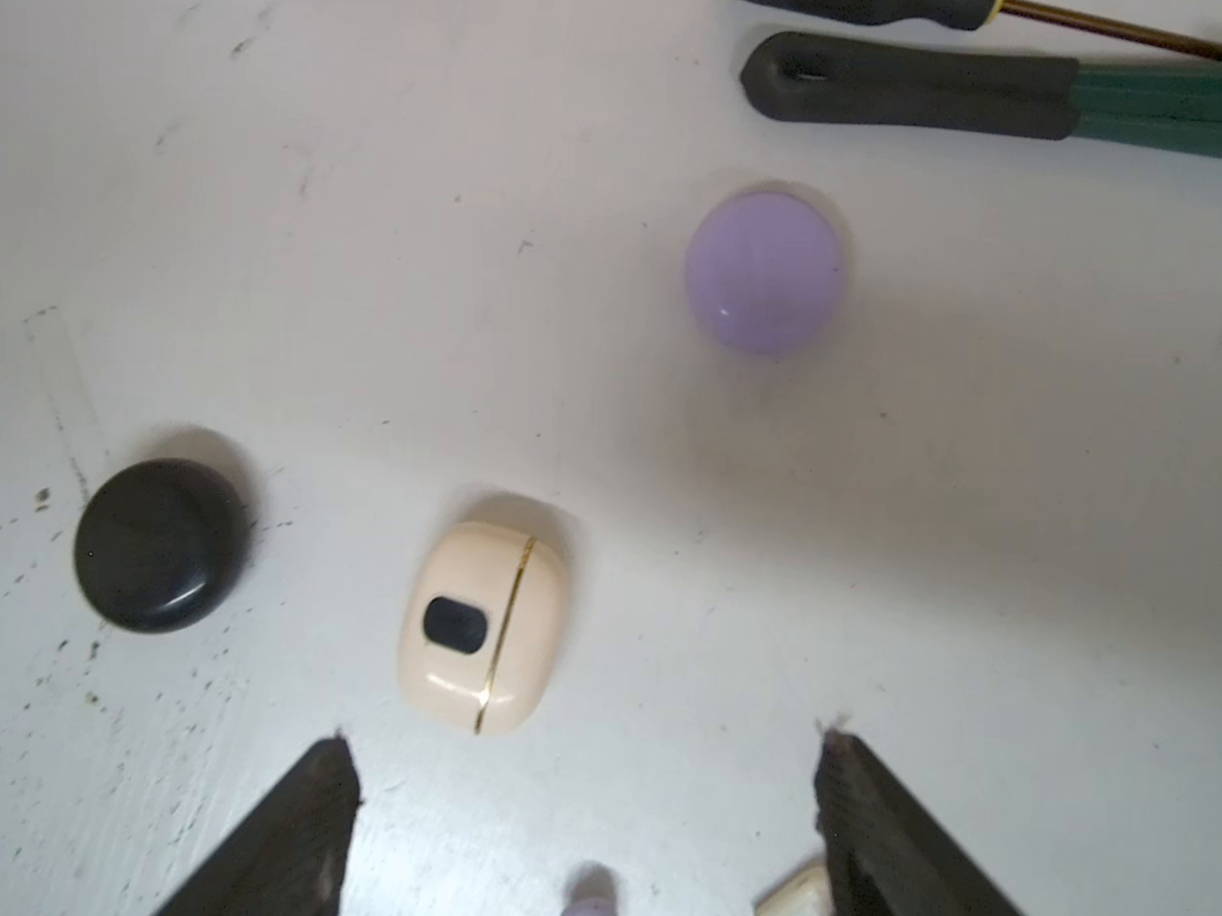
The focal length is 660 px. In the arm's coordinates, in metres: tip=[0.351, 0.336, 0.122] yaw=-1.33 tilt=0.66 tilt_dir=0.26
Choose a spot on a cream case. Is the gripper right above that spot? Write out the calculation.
Cream case: at (482, 626)
Spot straight below the gripper: (583, 646)
Offset right in the image ≈ -0.028 m
Offset up in the image ≈ 0.009 m
Image right, in the arm's axes = (cos(yaw), sin(yaw)) = (cos(-1.33), sin(-1.33)) = (0.238, -0.971)
Image up, in the arm's axes = (-sin(yaw), cos(yaw)) = (0.971, 0.238)
Move = offset right · image right + offset up · image up = -0.028 · (0.238, -0.971) + 0.009 · (0.971, 0.238) = (0.002, 0.029) m
Goal = tip + move = (0.351, 0.336) + (0.002, 0.029) = (0.353, 0.365) m
Distance to move = √(0.002² + 0.029²) = 0.029 m
Lined up (within 0.02 m)? 0.029 ≥ 0.02, so no
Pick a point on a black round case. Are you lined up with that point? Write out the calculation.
Black round case: at (159, 543)
Spot straight below the gripper: (583, 646)
Offset right in the image ≈ -0.124 m
Offset up in the image ≈ 0.031 m
Image right, in the arm's axes = (cos(yaw), sin(yaw)) = (cos(-1.33), sin(-1.33)) = (0.238, -0.971)
Image up, in the arm's axes = (-sin(yaw), cos(yaw)) = (0.971, 0.238)
Move = offset right · image right + offset up · image up = -0.124 · (0.238, -0.971) + 0.031 · (0.971, 0.238) = (0.001, 0.128) m
Goal = tip + move = (0.351, 0.336) + (0.001, 0.128) = (0.352, 0.464) m
Distance to move = √(0.001² + 0.128²) = 0.128 m
Lined up (within 0.02 m)? 0.128 ≥ 0.02, so no
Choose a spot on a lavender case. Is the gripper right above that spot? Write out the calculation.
Lavender case: at (765, 272)
Spot straight below the gripper: (583, 646)
Offset right in the image ≈ 0.057 m
Offset up in the image ≈ 0.106 m
Image right, in the arm's axes = (cos(yaw), sin(yaw)) = (cos(-1.33), sin(-1.33)) = (0.238, -0.971)
Image up, in the arm's axes = (-sin(yaw), cos(yaw)) = (0.971, 0.238)
Move = offset right · image right + offset up · image up = 0.057 · (0.238, -0.971) + 0.106 · (0.971, 0.238) = (0.116, -0.030) m
Goal = tip + move = (0.351, 0.336) + (0.116, -0.030) = (0.467, 0.306) m
Distance to move = √(0.116² + (-0.030)²) = 0.120 m
Lined up (within 0.02 m)? 0.120 ≥ 0.02, so no
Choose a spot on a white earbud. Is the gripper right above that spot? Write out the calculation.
White earbud: at (792, 902)
Spot straight below the gripper: (583, 646)
Offset right in the image ≈ 0.061 m
Offset up in the image ≈ -0.066 m
Image right, in the arm's axes = (cos(yaw), sin(yaw)) = (cos(-1.33), sin(-1.33)) = (0.238, -0.971)
Image up, in the arm's axes = (-sin(yaw), cos(yaw)) = (0.971, 0.238)
Move = offset right · image right + offset up · image up = 0.061 · (0.238, -0.971) + (-0.066) · (0.971, 0.238) = (-0.050, -0.075) m
Goal = tip + move = (0.351, 0.336) + (-0.050, -0.075) = (0.301, 0.261) m
Distance to move = √((-0.050)² + (-0.075)²) = 0.090 m
Lined up (within 0.02 m)? 0.090 ≥ 0.02, so no
